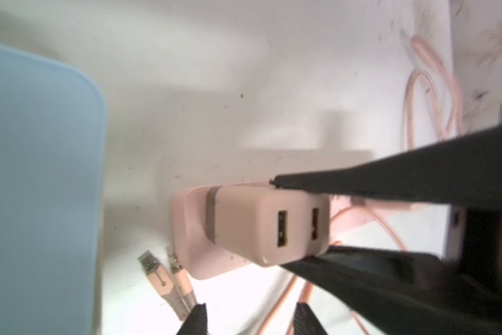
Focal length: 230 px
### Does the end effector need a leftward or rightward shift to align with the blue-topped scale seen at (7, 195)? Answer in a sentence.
To reach the blue-topped scale seen at (7, 195), the hand has to go left.

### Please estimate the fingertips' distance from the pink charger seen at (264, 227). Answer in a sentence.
The Euclidean distance from the gripper fingertips to the pink charger seen at (264, 227) is 4.0 cm.

